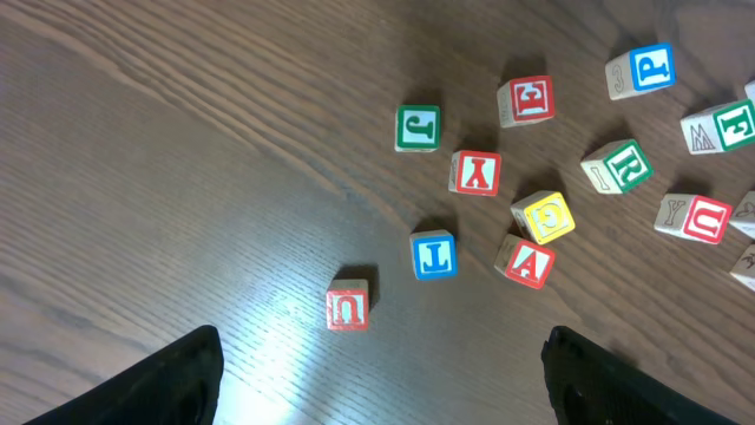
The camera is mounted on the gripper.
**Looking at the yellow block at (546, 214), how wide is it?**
31 mm.

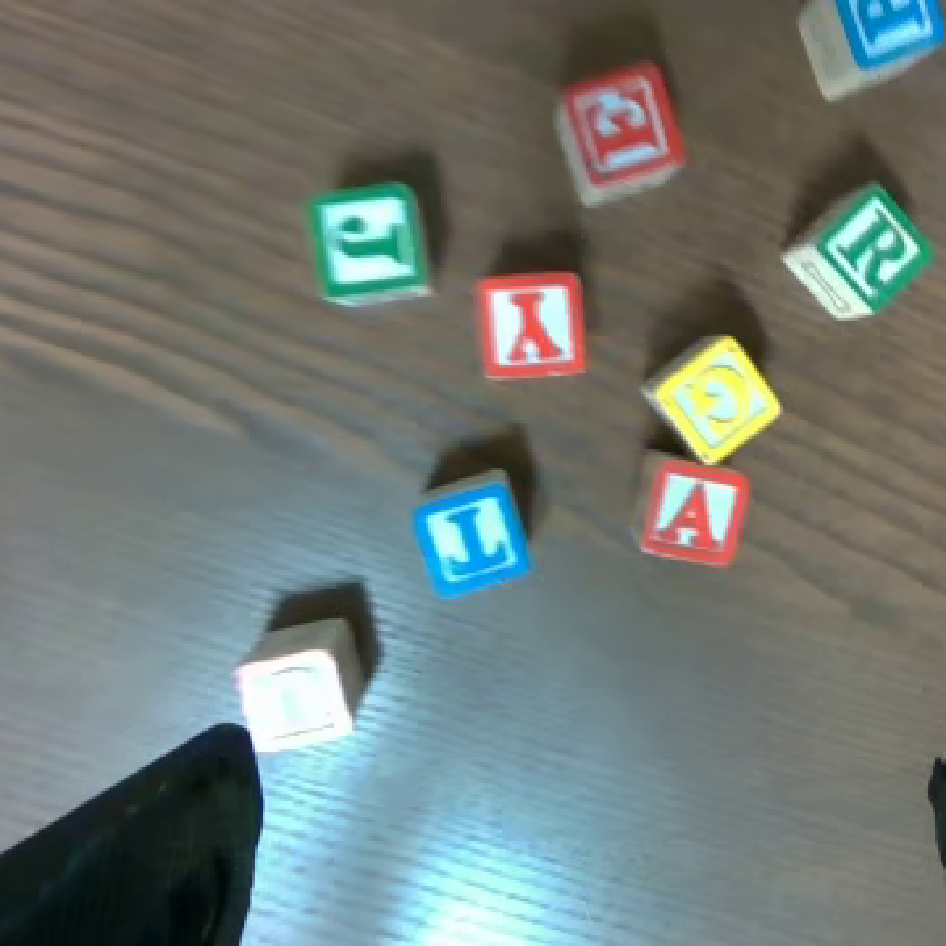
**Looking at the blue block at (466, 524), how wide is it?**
31 mm.

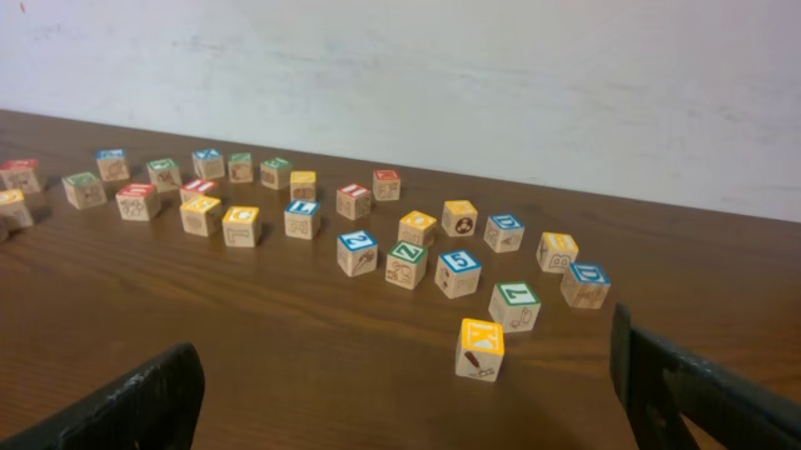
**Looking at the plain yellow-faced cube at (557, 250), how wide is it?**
39 mm.

